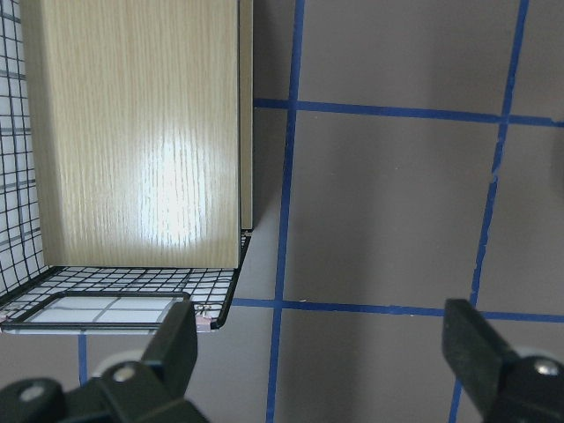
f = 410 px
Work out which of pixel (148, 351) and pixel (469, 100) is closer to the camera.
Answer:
Pixel (148, 351).
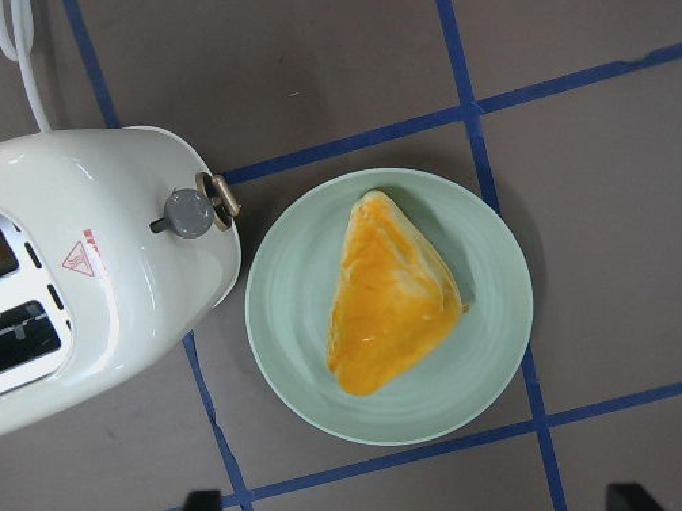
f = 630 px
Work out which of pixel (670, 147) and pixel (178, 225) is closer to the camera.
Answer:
Pixel (178, 225).
